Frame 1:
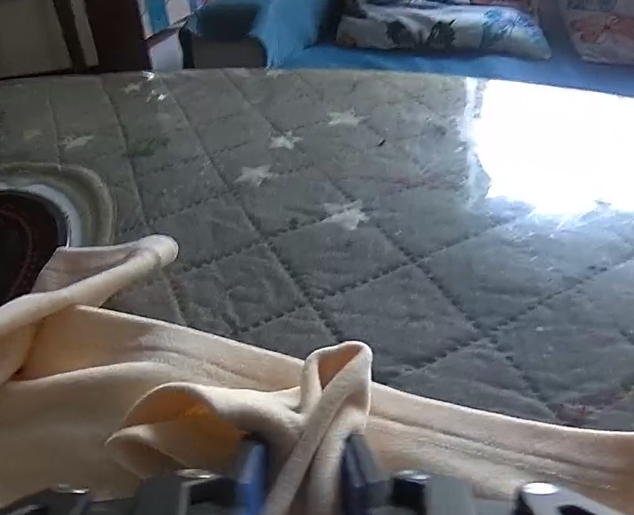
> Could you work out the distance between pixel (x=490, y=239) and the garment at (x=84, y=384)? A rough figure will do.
21 centimetres
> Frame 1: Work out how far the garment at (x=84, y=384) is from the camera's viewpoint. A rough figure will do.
17 centimetres
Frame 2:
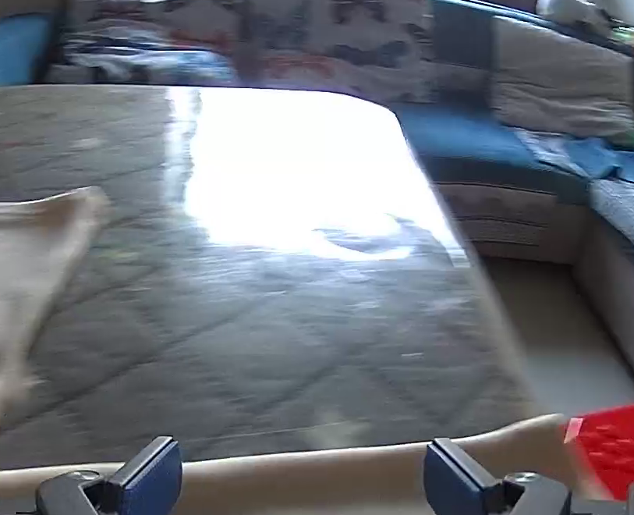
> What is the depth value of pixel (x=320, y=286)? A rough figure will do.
29 centimetres
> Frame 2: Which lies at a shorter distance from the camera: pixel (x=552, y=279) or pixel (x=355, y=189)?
pixel (x=355, y=189)
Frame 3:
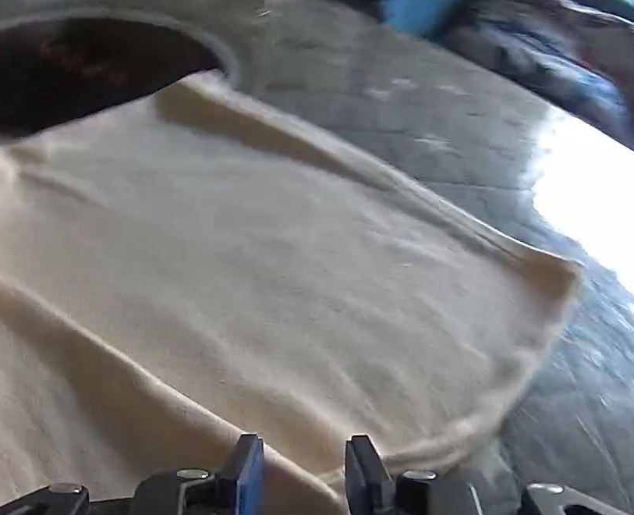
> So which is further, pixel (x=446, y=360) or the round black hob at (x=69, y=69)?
the round black hob at (x=69, y=69)
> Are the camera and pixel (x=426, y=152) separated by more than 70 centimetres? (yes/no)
no
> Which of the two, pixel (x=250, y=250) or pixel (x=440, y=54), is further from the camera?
pixel (x=440, y=54)
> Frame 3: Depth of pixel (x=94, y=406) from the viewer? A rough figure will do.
17 centimetres
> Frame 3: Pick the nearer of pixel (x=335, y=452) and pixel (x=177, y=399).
pixel (x=177, y=399)
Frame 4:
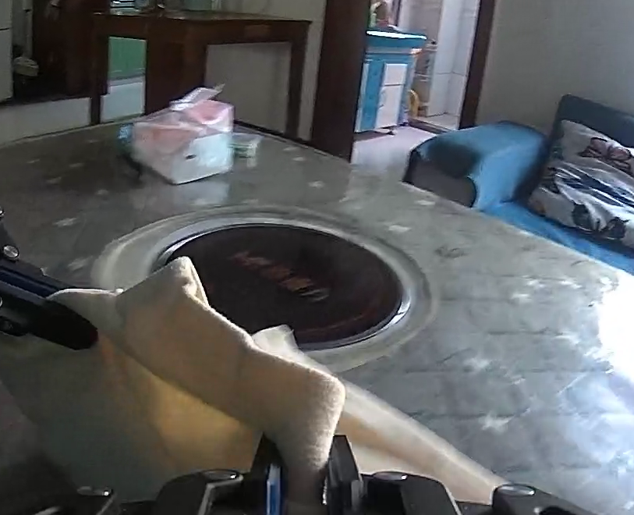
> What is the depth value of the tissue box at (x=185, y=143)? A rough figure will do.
72 centimetres
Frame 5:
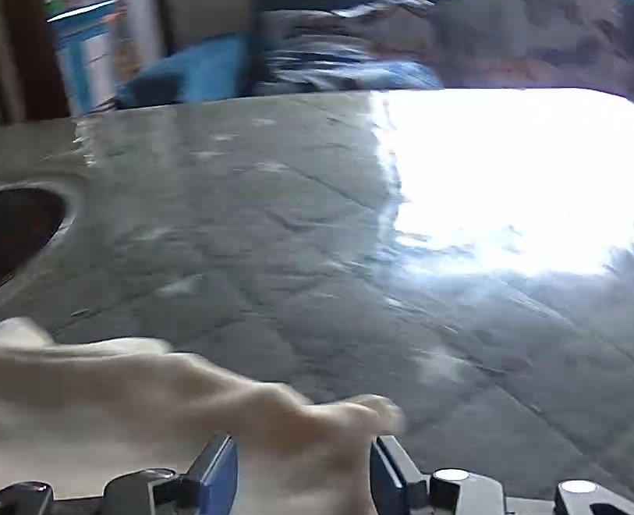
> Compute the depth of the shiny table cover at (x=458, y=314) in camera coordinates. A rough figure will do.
26 centimetres
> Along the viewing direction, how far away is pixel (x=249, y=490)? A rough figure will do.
14 centimetres
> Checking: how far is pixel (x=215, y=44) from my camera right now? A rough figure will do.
182 centimetres
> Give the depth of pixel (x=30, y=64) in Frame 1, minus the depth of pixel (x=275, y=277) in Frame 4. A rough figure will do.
188 centimetres
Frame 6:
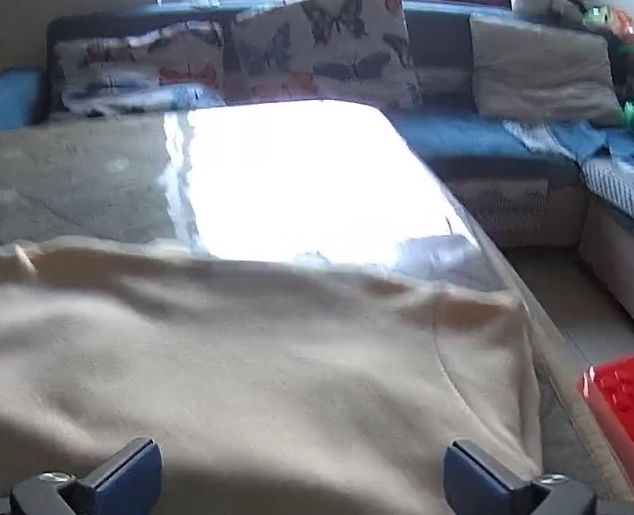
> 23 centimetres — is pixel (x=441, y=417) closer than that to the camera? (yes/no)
yes
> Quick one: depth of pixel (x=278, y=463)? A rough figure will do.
16 centimetres
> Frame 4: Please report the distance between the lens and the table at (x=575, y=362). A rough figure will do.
47 centimetres
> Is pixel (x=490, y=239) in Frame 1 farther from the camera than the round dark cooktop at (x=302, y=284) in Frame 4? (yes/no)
no
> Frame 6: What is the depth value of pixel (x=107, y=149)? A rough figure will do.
52 centimetres
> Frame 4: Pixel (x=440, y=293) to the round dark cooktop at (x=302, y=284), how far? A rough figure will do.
13 centimetres
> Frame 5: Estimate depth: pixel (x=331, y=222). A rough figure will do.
35 centimetres
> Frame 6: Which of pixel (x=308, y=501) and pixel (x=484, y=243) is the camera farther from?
pixel (x=484, y=243)
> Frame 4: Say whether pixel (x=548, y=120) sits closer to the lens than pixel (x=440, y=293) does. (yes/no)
no
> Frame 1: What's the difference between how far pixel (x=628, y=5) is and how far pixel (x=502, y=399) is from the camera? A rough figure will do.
122 centimetres
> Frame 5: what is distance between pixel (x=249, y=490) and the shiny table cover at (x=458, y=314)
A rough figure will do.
15 centimetres
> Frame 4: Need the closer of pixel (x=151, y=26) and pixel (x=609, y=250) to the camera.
pixel (x=609, y=250)
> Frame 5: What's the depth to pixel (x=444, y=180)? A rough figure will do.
39 centimetres
